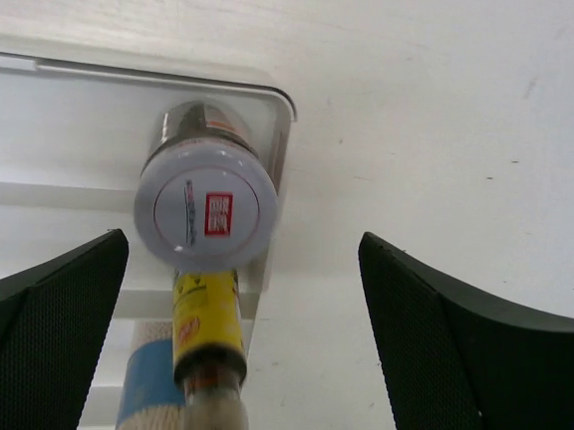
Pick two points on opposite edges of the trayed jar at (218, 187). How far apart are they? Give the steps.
Actual size ~ 5.5 cm
Opposite edges: (140, 182), (275, 192)
Apparent size = sqrt((275 - 140)**2 + (192 - 182)**2) = 135 px
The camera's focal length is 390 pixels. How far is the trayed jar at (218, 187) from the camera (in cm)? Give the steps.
Distance = focal length * actual size / apparent size = 390 * 5.5 / 135 = 15.9 cm
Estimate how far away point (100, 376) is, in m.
0.319
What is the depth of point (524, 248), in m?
0.333
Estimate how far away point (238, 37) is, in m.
0.231
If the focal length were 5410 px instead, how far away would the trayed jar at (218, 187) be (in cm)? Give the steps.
Distance = focal length * actual size / apparent size = 5410 * 5.5 / 135 = 220.4 cm
